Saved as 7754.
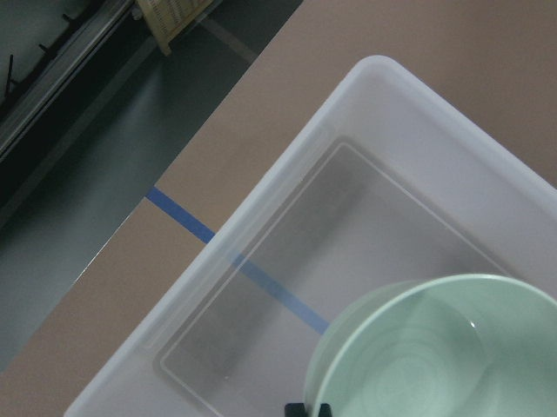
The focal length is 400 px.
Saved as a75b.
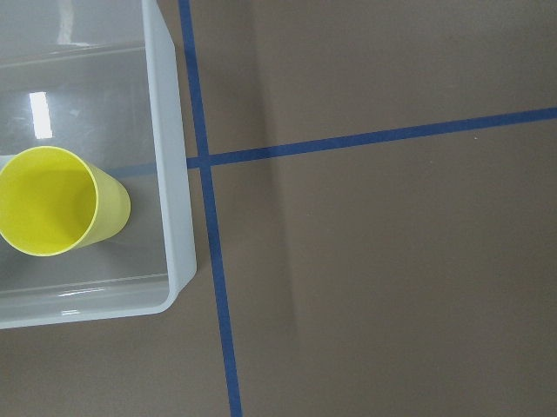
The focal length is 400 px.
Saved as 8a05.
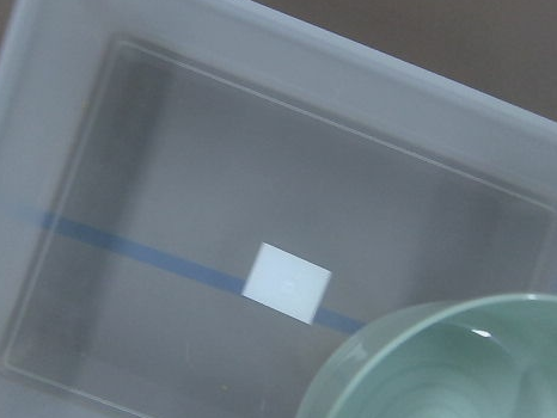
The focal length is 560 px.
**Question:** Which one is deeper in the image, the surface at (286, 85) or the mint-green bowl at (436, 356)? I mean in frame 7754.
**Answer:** surface at (286, 85)

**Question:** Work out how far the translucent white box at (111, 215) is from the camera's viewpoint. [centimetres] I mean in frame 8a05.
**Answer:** 32.4

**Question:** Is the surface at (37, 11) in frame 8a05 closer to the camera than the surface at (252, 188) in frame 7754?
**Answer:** yep

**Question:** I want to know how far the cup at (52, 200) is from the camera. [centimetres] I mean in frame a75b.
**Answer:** 32.7

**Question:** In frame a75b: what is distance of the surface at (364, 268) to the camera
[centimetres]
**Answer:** 35.2

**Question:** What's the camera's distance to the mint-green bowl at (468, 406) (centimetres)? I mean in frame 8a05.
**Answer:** 22.2

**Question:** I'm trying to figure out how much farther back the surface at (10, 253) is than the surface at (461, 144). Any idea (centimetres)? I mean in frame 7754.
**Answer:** 84.8

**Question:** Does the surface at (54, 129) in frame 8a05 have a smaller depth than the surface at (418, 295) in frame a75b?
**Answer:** yep

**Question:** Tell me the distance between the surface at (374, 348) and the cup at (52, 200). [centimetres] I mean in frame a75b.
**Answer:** 29.5

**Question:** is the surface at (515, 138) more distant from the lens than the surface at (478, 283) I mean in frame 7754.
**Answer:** yep

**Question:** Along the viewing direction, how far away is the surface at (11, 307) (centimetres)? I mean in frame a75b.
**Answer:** 32.1

